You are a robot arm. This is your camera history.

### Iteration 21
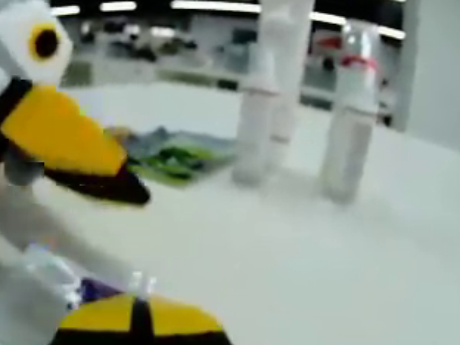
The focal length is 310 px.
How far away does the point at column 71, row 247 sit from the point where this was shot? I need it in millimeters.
152 mm

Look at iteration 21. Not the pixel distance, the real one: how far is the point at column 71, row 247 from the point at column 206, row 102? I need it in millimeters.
625 mm


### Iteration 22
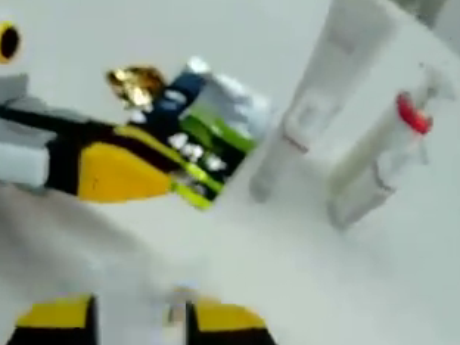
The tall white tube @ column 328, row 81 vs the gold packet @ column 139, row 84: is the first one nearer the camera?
yes

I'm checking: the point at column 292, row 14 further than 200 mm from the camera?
yes

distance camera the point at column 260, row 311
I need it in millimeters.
261 mm

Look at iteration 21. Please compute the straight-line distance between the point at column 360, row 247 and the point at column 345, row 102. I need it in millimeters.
128 mm


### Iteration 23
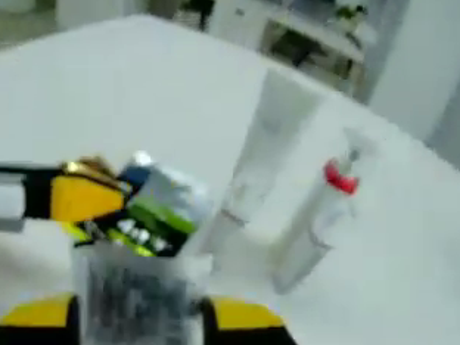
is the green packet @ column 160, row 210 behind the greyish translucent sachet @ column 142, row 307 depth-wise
yes

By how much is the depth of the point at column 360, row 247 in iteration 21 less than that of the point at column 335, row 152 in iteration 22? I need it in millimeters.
163 mm

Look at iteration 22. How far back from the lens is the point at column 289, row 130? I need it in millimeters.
268 mm


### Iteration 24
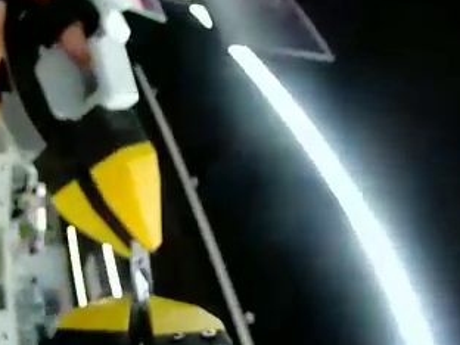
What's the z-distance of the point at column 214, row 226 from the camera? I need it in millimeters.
3228 mm

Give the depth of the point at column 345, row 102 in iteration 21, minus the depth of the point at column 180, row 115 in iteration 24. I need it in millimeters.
-3424 mm

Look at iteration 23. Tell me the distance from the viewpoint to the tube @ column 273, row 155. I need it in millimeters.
310 mm

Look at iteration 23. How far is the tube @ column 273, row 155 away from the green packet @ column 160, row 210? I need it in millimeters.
144 mm

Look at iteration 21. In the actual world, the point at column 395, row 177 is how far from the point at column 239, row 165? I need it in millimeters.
265 mm

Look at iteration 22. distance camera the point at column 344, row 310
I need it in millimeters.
282 mm

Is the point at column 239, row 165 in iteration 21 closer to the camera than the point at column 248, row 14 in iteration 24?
yes

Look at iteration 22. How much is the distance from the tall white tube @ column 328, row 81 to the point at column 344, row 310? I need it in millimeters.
215 mm

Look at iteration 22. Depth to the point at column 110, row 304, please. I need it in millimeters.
228 mm

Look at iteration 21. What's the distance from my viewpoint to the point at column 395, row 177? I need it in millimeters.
404 mm

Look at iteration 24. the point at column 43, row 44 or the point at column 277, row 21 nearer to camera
the point at column 43, row 44

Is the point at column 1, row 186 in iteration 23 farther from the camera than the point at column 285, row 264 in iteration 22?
no

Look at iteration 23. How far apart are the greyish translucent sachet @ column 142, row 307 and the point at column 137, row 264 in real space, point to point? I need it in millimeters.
17 mm

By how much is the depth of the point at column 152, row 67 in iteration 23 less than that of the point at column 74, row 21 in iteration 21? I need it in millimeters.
3417 mm

